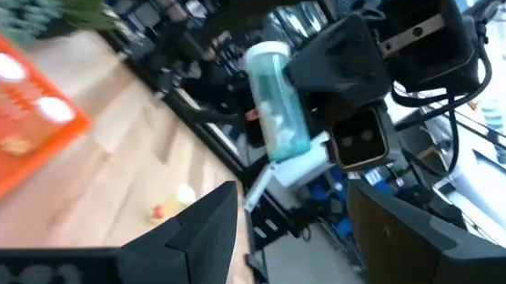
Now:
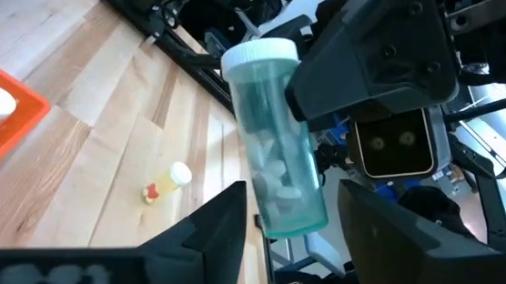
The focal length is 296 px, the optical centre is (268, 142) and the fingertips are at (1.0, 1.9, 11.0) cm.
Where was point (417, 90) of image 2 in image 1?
[365, 85]
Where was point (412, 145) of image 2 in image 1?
[371, 138]
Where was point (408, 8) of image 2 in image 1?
[355, 37]
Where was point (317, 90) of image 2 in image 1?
[302, 72]
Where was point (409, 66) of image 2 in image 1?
[358, 72]
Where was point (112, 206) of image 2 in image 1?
[124, 218]
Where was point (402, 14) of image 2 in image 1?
[354, 43]
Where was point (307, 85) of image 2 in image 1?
[296, 67]
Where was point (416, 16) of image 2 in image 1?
[360, 43]
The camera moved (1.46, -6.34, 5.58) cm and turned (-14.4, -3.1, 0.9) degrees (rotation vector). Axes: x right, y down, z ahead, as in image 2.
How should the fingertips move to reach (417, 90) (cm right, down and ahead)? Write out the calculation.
Same point in image 1: (365, 85)
Lens distortion: small
With the camera's turn undone = (365, 85) rotated by (14.4, 3.1, -0.9) degrees = (391, -2)
Parallax in y = -2 − 90 = -92 px
Pixels from centre = -2 − 142 = -144 px
Depth = (focal length × move down − pixels from centre × move ahead) ÷ parallax = (296 × (-6.34) − (-144) × 5.58) ÷ (-92) = (-1876.64 − (-803.52)) ÷ (-92) = -1073.12 ÷ (-92) = 11.7 cm
Right of the camera = (x − centre x) × depth ÷ focal length = (417 − 268) × 11.7 ÷ 296 = 5.9 cm
Down from the camera = (y − centre y) × depth ÷ focal length = (90 − 142) × 11.7 ÷ 296 = -2.1 cm
Offset = (right, down, depth) − fingertips = (5.9, -2.1, 11.7) − (1.0, 1.9, 11.0) = (4.9, -4.0, 0.7) cm
Between the fingers? no
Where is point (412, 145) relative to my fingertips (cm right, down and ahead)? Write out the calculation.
Same point in image 1: (371, 138)
Lens distortion: small
With the camera's turn undone = (371, 138) rotated by (14.4, 3.1, -0.9) degrees = (393, 59)
Parallax in y = 59 − 145 = -86 px
Pixels from centre = 59 − 142 = -83 px
Depth = (focal length × move down − pixels from centre × move ahead) ÷ parallax = (296 × (-6.34) − (-83) × 5.58) ÷ (-86) = (-1876.64 − (-463.14)) ÷ (-86) = -1413.5 ÷ (-86) = 16.4 cm
Right of the camera = (x − centre x) × depth ÷ focal length = (412 − 268) × 16.4 ÷ 296 = 8.0 cm
Down from the camera = (y − centre y) × depth ÷ focal length = (145 − 142) × 16.4 ÷ 296 = 0.2 cm
Offset = (right, down, depth) − fingertips = (8.0, 0.2, 16.4) − (1.0, 1.9, 11.0) = (7.0, -1.7, 5.4) cm
Between the fingers? no
